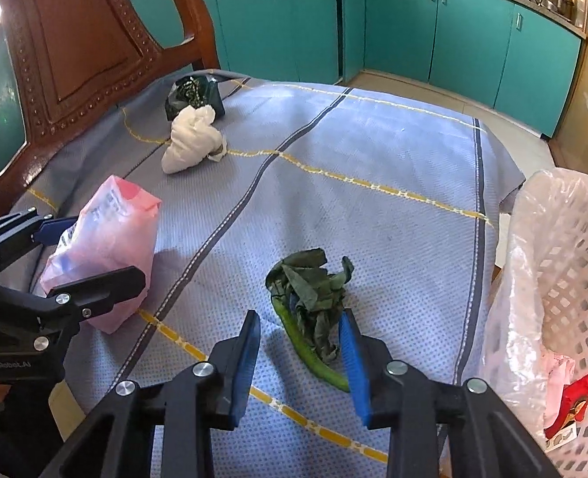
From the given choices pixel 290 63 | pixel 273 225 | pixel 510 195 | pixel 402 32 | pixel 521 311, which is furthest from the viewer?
pixel 402 32

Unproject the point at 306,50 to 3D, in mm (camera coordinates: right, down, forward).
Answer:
(47, -803, 957)

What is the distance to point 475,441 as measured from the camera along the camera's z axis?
41 millimetres

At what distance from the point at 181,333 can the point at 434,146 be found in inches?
9.86

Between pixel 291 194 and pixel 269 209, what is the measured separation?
0.020 metres

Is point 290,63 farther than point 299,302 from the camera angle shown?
Yes

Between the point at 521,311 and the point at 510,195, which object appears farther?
the point at 510,195

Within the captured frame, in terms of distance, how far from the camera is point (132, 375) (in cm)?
12.1

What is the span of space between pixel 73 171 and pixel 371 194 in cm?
32.4

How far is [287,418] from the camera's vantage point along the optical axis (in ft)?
0.334

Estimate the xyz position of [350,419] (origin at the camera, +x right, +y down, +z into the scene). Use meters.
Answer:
(0.024, 0.078, 0.098)

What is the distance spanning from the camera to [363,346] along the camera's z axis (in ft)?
0.290

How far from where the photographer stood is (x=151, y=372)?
0.400 ft

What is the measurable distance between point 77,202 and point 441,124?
416 millimetres

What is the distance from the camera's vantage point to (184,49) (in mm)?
300

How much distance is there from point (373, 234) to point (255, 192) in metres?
0.091

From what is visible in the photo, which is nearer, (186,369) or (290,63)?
(186,369)

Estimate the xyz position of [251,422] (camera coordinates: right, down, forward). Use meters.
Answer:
(-0.020, 0.083, 0.103)

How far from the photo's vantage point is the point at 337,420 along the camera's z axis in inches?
3.84

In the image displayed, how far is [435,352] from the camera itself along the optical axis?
11.1cm

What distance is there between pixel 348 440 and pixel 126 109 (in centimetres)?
39.5

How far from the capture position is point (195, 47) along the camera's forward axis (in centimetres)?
31.4

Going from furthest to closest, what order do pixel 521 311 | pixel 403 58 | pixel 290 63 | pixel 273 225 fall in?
pixel 403 58 > pixel 290 63 > pixel 273 225 > pixel 521 311
